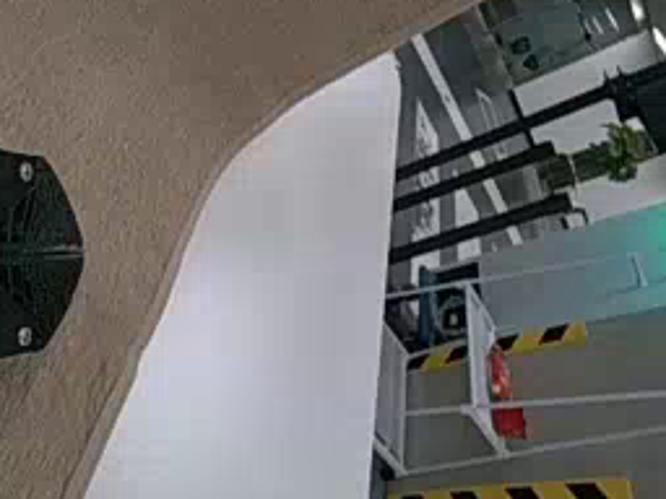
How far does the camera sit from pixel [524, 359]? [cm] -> 226.7 cm
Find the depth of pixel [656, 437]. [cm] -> 182.9 cm
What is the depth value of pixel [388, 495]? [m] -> 2.118 m
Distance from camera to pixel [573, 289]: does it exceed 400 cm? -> no
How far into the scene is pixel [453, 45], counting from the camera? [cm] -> 719.6 cm
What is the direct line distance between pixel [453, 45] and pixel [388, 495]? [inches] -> 246.7 in
